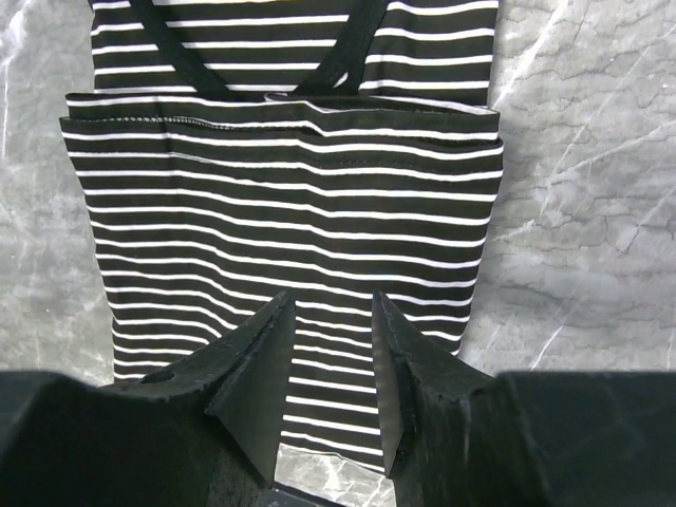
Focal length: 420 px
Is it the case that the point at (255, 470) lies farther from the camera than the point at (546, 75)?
nope

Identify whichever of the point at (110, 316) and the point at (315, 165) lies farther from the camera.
Ranking the point at (110, 316) and the point at (315, 165) by depth, the farther comes out as the point at (110, 316).

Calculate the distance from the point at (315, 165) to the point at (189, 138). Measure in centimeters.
Taking depth into account, the point at (315, 165) and the point at (189, 138) are 7.0 centimetres apart.

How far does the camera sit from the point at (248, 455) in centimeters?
From the look of it, the point at (248, 455) is 8.7 centimetres from the camera.

